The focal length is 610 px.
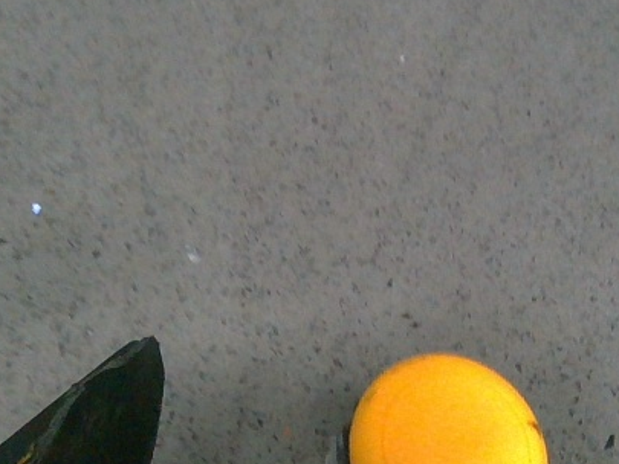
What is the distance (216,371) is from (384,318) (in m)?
0.059

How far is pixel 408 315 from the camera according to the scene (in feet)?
0.694

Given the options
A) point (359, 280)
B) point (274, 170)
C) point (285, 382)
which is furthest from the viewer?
point (274, 170)

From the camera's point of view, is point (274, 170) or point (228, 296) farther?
point (274, 170)

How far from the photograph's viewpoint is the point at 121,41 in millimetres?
281

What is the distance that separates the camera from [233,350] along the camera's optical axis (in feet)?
0.647

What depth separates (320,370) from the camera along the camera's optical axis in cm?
19.6

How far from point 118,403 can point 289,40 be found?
0.243 metres

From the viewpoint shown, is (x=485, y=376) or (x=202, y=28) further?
(x=202, y=28)

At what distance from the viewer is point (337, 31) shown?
0.307m

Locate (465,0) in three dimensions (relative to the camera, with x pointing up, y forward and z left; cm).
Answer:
(13.2, 34.1, -8.9)

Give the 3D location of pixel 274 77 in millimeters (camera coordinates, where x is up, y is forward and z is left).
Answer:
(71, 279, 16)

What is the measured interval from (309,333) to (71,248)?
8.6 centimetres

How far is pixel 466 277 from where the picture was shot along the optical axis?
224 millimetres

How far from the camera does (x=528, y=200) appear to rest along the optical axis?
0.252m

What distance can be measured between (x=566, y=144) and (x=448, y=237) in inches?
3.51

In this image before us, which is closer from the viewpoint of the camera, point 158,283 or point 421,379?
point 421,379

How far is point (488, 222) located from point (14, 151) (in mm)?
184

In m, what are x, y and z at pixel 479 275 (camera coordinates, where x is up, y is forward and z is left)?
(-0.016, 0.226, -0.064)

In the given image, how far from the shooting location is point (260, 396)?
0.621 ft

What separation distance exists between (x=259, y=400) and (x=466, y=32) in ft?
0.753

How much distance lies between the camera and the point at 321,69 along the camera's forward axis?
28.7 centimetres

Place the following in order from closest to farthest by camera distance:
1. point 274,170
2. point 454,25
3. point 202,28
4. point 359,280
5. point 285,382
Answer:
point 285,382, point 359,280, point 274,170, point 202,28, point 454,25
